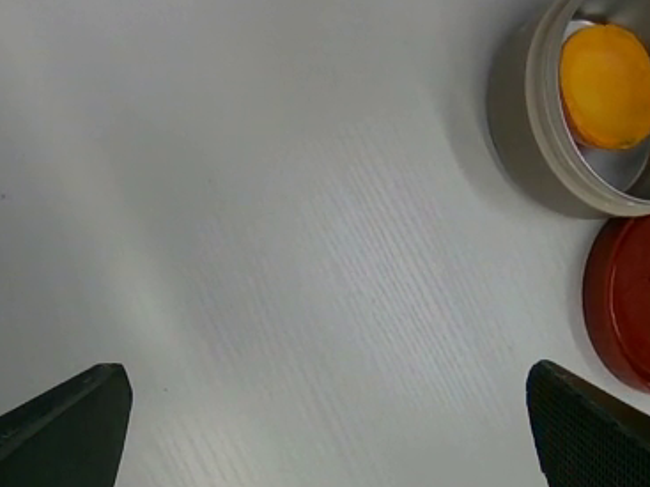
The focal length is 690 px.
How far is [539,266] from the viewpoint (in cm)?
36.5

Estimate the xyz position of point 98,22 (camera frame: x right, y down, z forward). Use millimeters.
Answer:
(-97, -94, 299)

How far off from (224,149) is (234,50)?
0.150ft

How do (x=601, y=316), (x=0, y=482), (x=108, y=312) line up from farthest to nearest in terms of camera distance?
(x=601, y=316) → (x=108, y=312) → (x=0, y=482)

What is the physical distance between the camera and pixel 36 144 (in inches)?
11.28

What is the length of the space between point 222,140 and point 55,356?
0.118 metres

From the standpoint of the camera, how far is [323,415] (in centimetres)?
31.9

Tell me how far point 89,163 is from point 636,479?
254 millimetres

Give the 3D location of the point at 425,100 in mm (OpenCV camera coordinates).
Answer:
(50, -71, 350)

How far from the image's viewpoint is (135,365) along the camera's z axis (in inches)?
11.52

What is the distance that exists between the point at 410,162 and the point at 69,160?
0.518 feet

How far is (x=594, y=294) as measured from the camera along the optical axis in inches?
14.41

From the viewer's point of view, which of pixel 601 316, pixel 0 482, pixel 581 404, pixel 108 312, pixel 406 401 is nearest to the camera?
pixel 0 482

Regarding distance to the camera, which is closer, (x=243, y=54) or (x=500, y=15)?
(x=243, y=54)

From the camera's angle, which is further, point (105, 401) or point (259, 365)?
point (259, 365)

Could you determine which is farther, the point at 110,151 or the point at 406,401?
the point at 406,401

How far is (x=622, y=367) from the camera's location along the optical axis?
1.193 ft

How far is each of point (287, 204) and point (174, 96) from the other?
0.069 metres

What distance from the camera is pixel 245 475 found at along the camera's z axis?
0.305 meters

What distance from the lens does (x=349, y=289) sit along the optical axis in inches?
12.93

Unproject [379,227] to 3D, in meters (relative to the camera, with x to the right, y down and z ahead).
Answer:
(0.026, -0.007, 0.336)

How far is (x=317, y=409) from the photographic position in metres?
0.319
